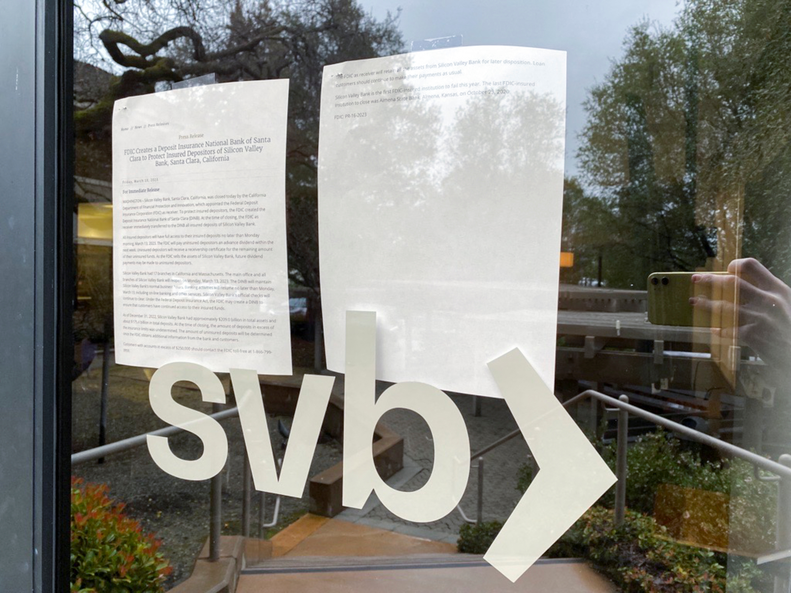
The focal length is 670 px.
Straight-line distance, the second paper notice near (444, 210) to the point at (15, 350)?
15.2 in

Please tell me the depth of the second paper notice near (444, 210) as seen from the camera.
21.3 in

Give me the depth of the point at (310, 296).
23.4 in

